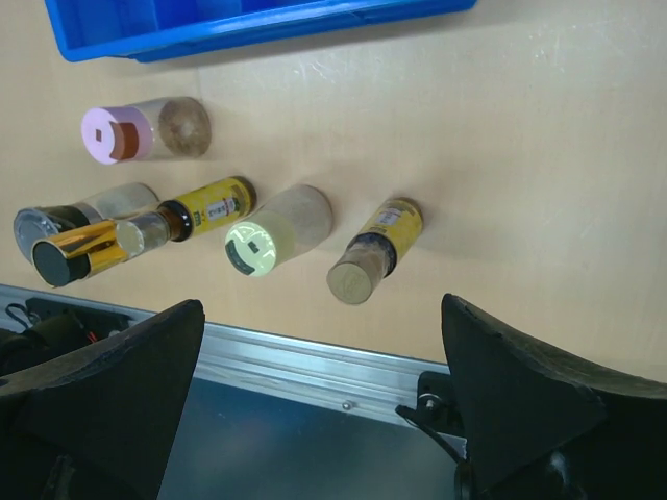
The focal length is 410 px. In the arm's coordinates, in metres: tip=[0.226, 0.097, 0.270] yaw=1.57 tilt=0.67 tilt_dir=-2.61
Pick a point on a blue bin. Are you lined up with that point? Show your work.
Blue bin: pixel (77, 20)
Spot straight below the gripper: (432, 194)
Error right in the picture ~ -0.298 m
Error up in the picture ~ 0.151 m
Picture right, in the arm's axes = (cos(yaw), sin(yaw)) = (cos(1.57), sin(1.57)) = (0.001, 1.000)
Picture up, in the arm's axes = (-sin(yaw), cos(yaw)) = (-1.000, 0.001)
Move = error right * picture right + error up * picture up = -0.298 * (0.001, 1.000) + 0.151 * (-1.000, 0.001) = (-0.151, -0.298) m
Target = tip + move = (0.226, 0.097) + (-0.151, -0.298) = (0.075, -0.201) m
Distance to move = sqrt((-0.151)**2 + (-0.298)**2) = 0.334 m
Lined up (within 0.02 m)? 0.334 >= 0.02, so no
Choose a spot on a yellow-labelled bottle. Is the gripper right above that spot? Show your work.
Yellow-labelled bottle: pixel (383, 242)
Spot straight below the gripper: (432, 194)
Error right in the picture ~ -0.015 m
Error up in the picture ~ -0.016 m
Picture right, in the arm's axes = (cos(yaw), sin(yaw)) = (cos(1.57), sin(1.57)) = (0.001, 1.000)
Picture up, in the arm's axes = (-sin(yaw), cos(yaw)) = (-1.000, 0.001)
Move = error right * picture right + error up * picture up = -0.015 * (0.001, 1.000) + (-0.016) * (-1.000, 0.001) = (0.016, -0.015) m
Target = tip + move = (0.226, 0.097) + (0.016, -0.015) = (0.242, 0.082) m
Distance to move = sqrt(0.016**2 + (-0.015)**2) = 0.022 m
Lined up (within 0.02 m)? 0.022 >= 0.02, so no
